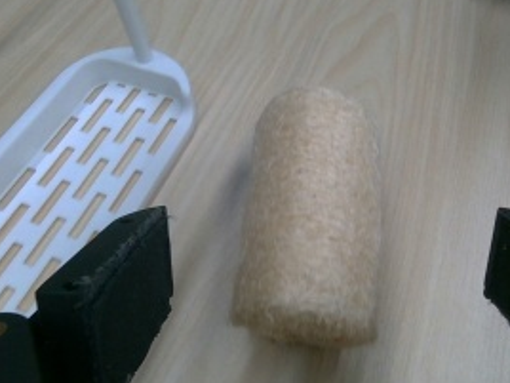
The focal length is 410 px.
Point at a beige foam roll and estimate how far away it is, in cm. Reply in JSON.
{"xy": [309, 227], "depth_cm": 12.0}
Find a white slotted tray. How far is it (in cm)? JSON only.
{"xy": [33, 204], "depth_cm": 17.4}
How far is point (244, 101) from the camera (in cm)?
20.8
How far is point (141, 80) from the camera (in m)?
0.204
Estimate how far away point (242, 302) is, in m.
0.120
